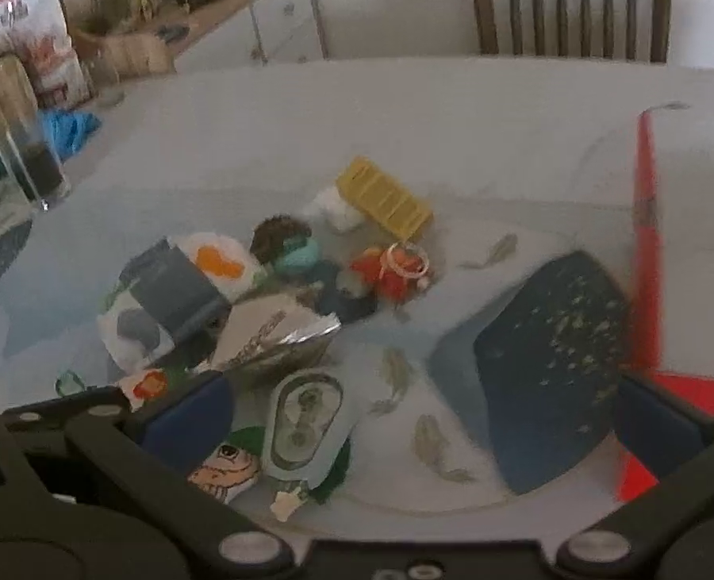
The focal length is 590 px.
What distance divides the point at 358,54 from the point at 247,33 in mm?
413

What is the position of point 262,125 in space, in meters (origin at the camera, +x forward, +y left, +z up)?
(0.649, 0.110, 0.184)

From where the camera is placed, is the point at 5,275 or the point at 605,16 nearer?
the point at 5,275

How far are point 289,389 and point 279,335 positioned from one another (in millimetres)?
34

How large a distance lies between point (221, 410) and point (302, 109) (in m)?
0.590

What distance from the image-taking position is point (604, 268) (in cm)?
38.2

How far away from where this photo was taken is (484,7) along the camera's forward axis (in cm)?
116.8

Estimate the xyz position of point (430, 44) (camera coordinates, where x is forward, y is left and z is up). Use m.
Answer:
(1.336, -0.169, 0.594)

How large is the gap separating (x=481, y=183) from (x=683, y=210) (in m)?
0.178

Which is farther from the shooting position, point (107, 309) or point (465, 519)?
point (107, 309)

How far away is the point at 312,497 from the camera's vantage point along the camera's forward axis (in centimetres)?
30.7

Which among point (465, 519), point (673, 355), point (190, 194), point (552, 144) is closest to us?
point (465, 519)

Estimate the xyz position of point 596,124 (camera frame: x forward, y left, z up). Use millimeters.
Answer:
(518, -229, 158)

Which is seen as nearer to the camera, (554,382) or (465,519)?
(465,519)

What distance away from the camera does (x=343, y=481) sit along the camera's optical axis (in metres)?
0.311

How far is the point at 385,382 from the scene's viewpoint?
354 mm

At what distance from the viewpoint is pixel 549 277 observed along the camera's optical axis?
15.29 inches

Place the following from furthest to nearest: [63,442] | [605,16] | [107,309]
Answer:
[605,16]
[107,309]
[63,442]

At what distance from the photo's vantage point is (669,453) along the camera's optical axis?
0.306 feet

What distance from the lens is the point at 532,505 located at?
0.274 m

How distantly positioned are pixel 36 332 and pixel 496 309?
15.01 inches

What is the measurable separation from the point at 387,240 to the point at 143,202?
28.1 centimetres

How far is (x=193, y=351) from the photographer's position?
1.256ft
